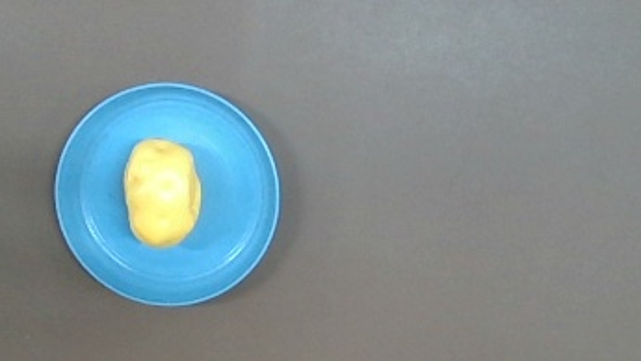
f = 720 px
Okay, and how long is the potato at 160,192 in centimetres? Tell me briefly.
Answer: My estimate is 9.1 centimeters.
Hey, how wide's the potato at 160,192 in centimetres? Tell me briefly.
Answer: Best guess: 6.3 centimeters.
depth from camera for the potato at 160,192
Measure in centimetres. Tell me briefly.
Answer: 60.4 centimeters from the camera.
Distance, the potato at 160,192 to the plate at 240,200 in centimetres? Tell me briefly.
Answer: Just about 7.9 centimeters.
